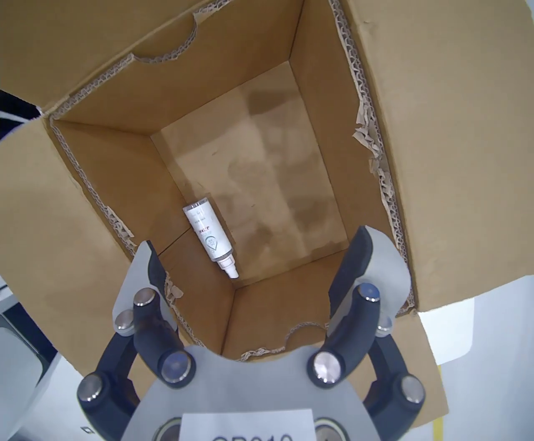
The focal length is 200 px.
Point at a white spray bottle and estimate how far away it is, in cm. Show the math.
Pixel: (210, 235)
Endpoints: (194, 203), (236, 278)
Size in pixels = √((236 - 194)² + (278 - 203)²) = 86 px
True size ≈ 14.0 cm
Distance from the camera = focal length · true size / size in pixels = 200 · 14.0 / 86 = 32.6 cm
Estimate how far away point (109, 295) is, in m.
0.192
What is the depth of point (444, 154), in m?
0.144
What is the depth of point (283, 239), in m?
0.343
